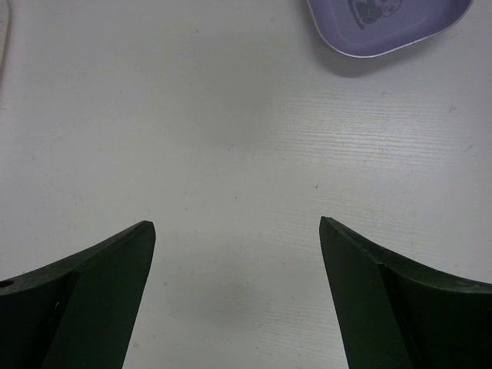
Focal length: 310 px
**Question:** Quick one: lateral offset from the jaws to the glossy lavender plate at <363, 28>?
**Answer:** 12.6 centimeters right.

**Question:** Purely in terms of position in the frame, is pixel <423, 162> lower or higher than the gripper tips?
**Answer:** Higher.

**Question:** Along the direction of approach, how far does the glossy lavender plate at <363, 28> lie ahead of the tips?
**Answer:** Roughly 24.2 centimeters.

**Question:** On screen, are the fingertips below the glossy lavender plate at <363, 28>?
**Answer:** Yes.

